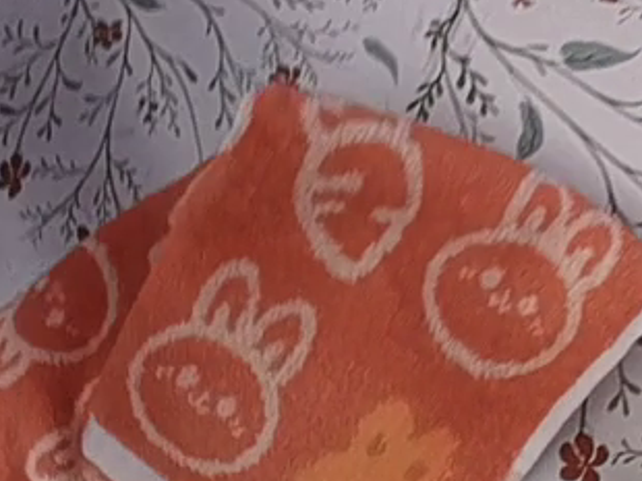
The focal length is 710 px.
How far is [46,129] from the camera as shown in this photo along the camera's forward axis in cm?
28.5

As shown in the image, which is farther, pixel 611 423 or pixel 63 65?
pixel 63 65

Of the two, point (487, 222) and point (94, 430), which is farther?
point (94, 430)

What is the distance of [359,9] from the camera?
0.28 metres

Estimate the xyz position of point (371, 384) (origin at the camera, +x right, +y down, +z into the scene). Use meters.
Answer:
(0.015, 0.042, 0.204)

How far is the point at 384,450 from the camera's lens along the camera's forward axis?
0.672 feet

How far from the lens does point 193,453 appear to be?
21.4 centimetres

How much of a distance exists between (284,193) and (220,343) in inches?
1.99

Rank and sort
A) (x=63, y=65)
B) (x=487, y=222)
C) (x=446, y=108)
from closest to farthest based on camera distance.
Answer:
(x=487, y=222) < (x=446, y=108) < (x=63, y=65)

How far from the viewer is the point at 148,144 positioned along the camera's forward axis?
0.28 metres

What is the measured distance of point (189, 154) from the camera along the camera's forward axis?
27.1 cm

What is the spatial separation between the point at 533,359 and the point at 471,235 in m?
0.04

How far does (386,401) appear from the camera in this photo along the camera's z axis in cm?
20.4

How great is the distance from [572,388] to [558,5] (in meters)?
0.16

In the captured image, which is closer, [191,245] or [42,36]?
[191,245]

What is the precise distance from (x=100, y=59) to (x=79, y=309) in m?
0.11

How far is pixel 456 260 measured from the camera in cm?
20.2

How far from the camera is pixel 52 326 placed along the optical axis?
0.790 ft

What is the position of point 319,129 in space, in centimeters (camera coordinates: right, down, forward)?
(0.0, -2.9, 18.5)

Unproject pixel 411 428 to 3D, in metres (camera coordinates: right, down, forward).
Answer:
(0.026, 0.056, 0.204)

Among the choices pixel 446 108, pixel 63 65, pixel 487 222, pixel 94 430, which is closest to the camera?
pixel 487 222

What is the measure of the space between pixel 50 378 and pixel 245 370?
80mm

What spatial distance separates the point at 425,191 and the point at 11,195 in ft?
0.60
